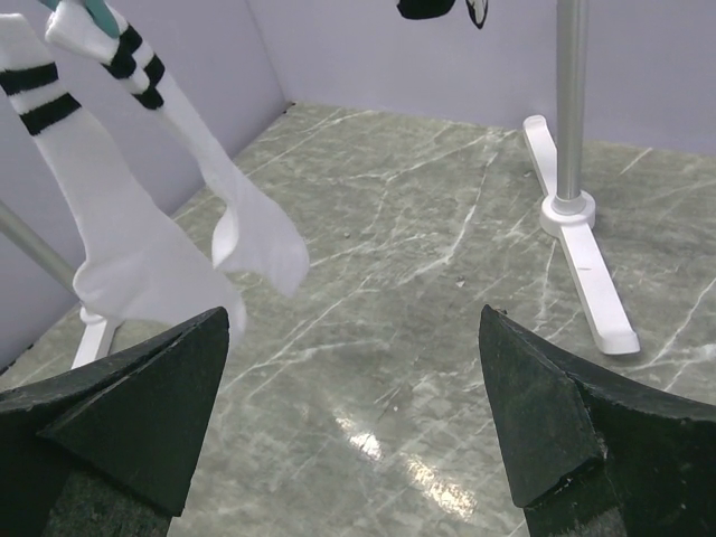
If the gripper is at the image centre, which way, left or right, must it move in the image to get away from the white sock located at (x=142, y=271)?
Right.
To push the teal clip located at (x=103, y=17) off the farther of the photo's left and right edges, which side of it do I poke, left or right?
Left.
